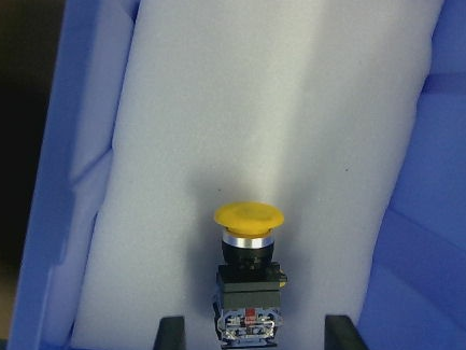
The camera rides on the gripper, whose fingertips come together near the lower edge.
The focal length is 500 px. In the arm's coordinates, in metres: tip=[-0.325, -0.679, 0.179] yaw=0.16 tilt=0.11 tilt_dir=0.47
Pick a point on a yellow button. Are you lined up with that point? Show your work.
Yellow button: pixel (252, 220)
Spot straight below the gripper: (214, 241)
Offset right in the image: about 0.019 m
Offset up in the image: about 0.017 m
Image right, in the arm's axes = (cos(yaw), sin(yaw)) = (cos(0.16), sin(0.16)) = (0.987, 0.159)
Image up, in the arm's axes = (-sin(yaw), cos(yaw)) = (-0.159, 0.987)
Move = offset right * image right + offset up * image up = 0.019 * (0.987, 0.159) + 0.017 * (-0.159, 0.987) = (0.016, 0.020) m
Goal = tip + move = (-0.325, -0.679) + (0.016, 0.020) = (-0.309, -0.659) m
Distance to move = sqrt(0.016^2 + 0.020^2) = 0.026 m
Lined up (within 0.02 m)? 0.026 >= 0.02, so no
